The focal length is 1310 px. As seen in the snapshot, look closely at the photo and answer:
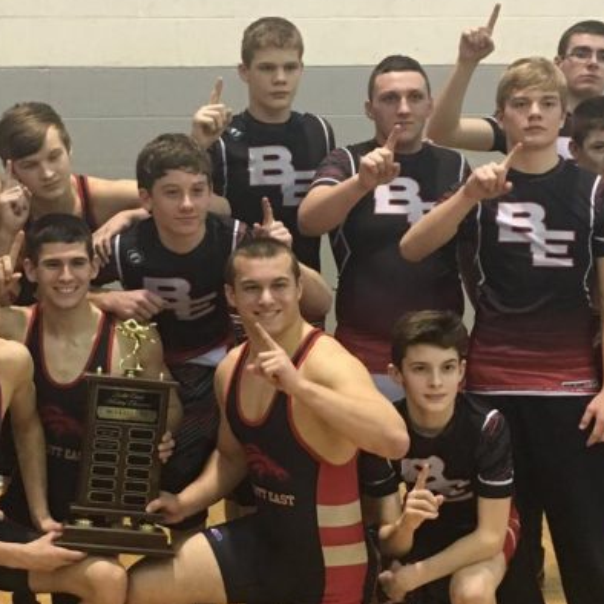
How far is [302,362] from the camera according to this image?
3484mm

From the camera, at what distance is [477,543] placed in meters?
3.66

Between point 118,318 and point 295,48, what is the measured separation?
3.70 ft

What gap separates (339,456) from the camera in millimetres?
3504

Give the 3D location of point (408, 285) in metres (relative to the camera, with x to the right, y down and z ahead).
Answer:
(0.32, -0.05, 4.04)

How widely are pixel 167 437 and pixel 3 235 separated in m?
0.78

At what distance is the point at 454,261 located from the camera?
406 cm

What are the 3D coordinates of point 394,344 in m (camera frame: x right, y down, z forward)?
(0.25, 0.12, 3.64)

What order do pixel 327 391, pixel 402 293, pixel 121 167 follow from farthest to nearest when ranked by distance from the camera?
pixel 121 167 → pixel 402 293 → pixel 327 391

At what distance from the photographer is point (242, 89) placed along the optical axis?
5.95m

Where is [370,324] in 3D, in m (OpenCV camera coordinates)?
(0.21, 0.07, 4.09)

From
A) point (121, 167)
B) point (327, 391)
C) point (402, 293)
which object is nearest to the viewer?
point (327, 391)

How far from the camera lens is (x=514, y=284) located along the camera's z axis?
3.83 m

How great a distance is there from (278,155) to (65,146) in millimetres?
764

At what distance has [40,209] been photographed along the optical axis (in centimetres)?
399

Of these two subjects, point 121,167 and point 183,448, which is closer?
point 183,448

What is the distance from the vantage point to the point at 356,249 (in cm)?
410

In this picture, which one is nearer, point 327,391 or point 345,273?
point 327,391

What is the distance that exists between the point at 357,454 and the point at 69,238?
0.99m

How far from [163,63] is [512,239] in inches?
96.1

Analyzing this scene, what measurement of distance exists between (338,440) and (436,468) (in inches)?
13.0

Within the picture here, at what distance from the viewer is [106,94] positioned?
5704 mm

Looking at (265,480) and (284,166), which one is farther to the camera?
(284,166)
